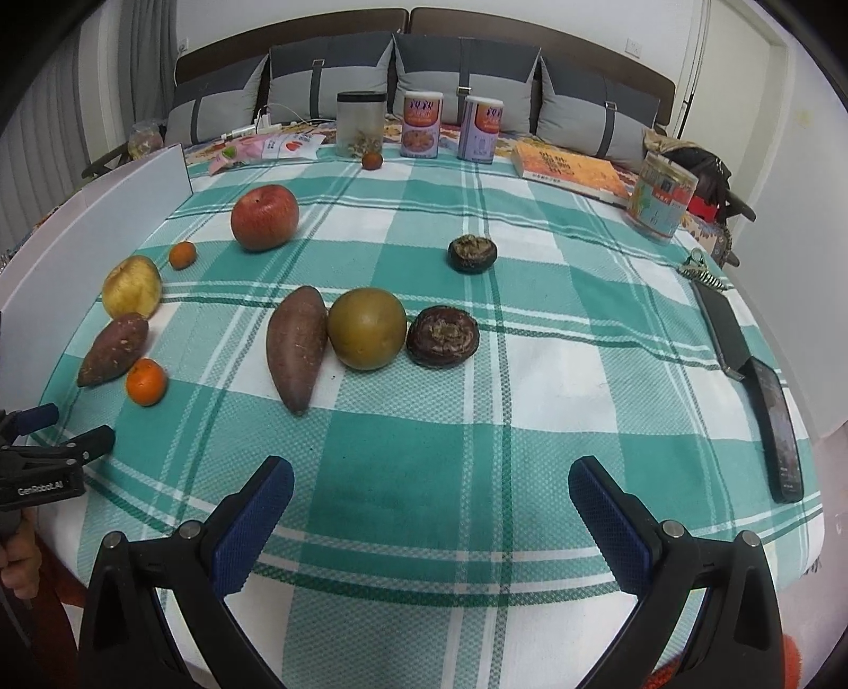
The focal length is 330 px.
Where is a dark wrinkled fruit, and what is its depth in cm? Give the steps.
Pixel: (443, 337)
Edge pixels: (442, 305), (442, 368)
Size in pixels = 368 - 305 = 63 px
Actual size ≈ 3.9 cm
Distance from the camera = focal length × actual size / size in pixels = 330 × 3.9 / 63 = 20.4 cm
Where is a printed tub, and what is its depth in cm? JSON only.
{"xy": [659, 196], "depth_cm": 33.5}
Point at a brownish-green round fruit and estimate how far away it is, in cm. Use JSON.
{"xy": [367, 328], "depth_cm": 17.3}
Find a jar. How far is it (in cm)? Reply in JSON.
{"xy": [360, 125], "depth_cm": 42.7}
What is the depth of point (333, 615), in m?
0.11
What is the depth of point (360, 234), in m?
0.30
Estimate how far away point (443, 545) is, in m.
0.14
